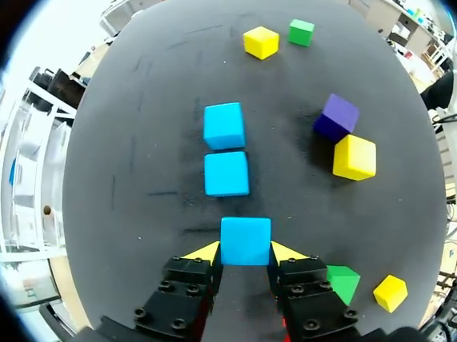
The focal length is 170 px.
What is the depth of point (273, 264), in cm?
8.8
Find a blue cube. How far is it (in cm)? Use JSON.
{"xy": [245, 236], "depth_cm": 9.5}
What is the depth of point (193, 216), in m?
0.148
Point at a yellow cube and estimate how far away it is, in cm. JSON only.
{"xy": [261, 40], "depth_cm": 14.0}
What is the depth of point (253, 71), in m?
0.167
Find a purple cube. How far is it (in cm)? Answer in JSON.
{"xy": [337, 121], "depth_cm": 12.0}
